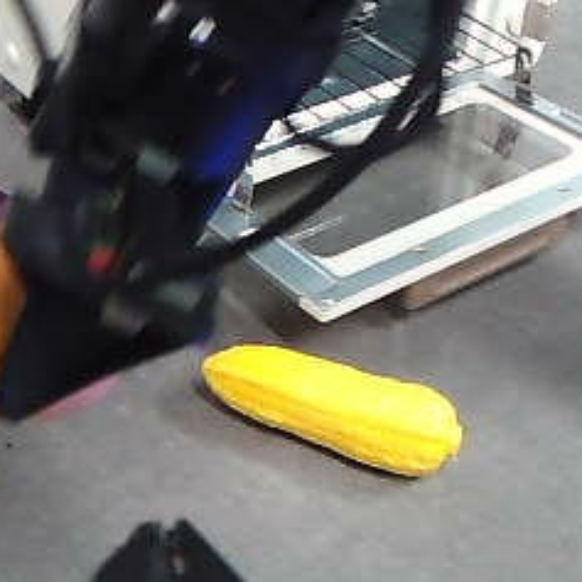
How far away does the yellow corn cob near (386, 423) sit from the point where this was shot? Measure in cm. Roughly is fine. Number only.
54
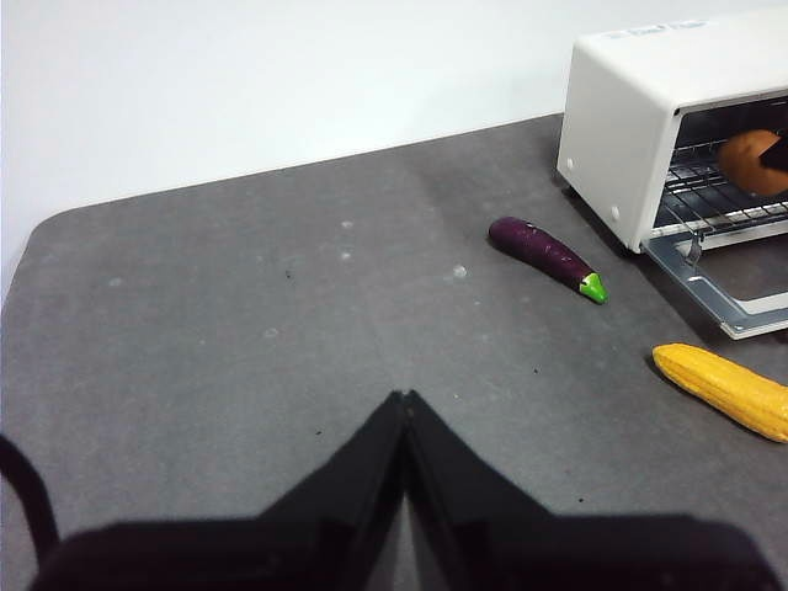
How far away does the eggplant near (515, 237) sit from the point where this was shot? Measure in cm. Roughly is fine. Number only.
66
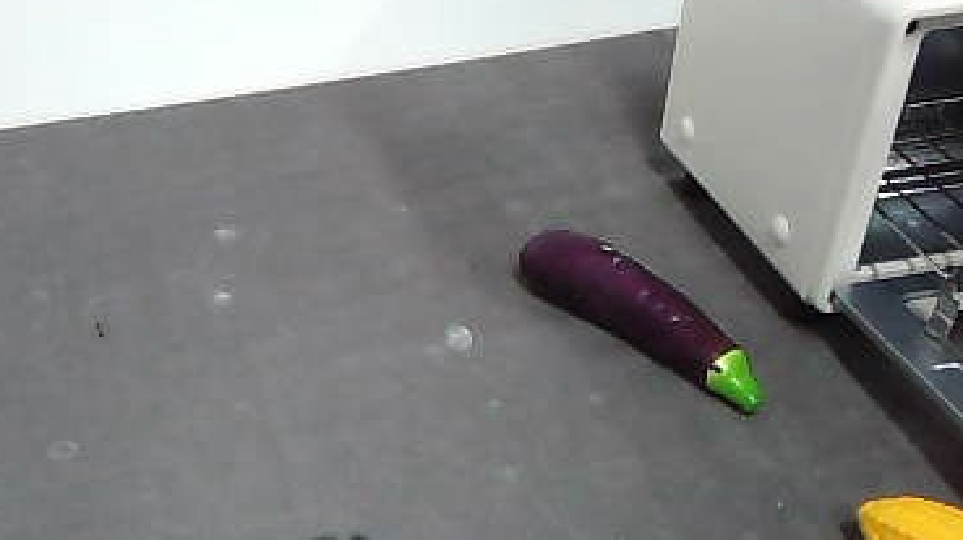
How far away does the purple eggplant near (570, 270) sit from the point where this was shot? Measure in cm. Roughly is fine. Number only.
68
